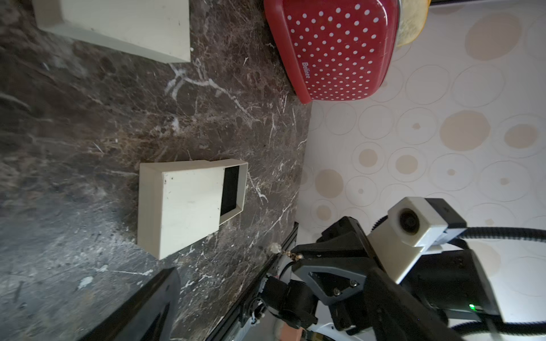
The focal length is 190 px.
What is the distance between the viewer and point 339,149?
27.46 inches

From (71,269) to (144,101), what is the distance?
13.8 cm

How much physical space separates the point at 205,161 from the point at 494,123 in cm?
74.7

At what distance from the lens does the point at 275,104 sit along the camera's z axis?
0.41 meters

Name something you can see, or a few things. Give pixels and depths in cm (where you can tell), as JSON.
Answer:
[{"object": "earring", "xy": [275, 248]}, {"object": "box", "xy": [183, 203], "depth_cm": 18.6}]

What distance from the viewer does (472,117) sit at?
530 millimetres

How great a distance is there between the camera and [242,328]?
0.45 meters

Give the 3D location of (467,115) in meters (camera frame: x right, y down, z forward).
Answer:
(0.554, -0.145, 0.535)

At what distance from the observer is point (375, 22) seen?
261mm

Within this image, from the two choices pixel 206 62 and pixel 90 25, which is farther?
pixel 206 62

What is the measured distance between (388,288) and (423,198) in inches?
5.07

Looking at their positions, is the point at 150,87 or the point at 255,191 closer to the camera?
the point at 150,87

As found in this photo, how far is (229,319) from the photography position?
395 millimetres

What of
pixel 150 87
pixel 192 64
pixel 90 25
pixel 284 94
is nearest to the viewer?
pixel 90 25

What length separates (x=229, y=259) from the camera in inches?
13.92

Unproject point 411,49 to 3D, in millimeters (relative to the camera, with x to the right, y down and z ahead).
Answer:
(424, -339, 570)

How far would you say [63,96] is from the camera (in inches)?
4.98

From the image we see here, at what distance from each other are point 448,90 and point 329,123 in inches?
13.22
